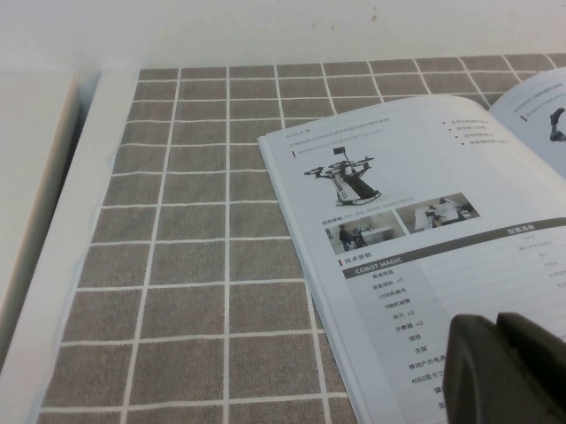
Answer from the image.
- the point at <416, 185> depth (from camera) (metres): 0.386
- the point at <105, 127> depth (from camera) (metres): 0.469
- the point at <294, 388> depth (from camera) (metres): 0.274
